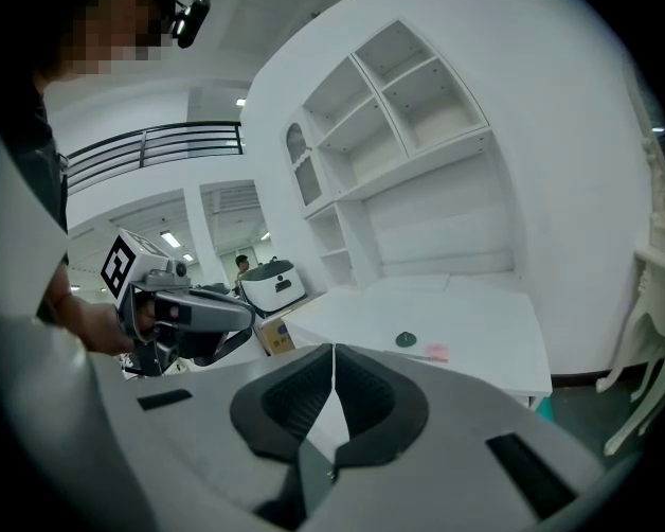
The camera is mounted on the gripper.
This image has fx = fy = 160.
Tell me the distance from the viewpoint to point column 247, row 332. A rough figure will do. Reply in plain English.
Its depth is about 113 centimetres.
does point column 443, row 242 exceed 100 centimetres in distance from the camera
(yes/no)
no
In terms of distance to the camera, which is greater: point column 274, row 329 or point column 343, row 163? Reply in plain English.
Point column 274, row 329, I'd say.
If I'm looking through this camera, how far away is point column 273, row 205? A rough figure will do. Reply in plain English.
183 centimetres from the camera.
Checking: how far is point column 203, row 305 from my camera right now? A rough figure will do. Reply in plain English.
13 centimetres.
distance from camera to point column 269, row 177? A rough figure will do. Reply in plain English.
I'd say 170 centimetres.
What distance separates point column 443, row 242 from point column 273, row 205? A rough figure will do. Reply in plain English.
It comes to 182 centimetres.
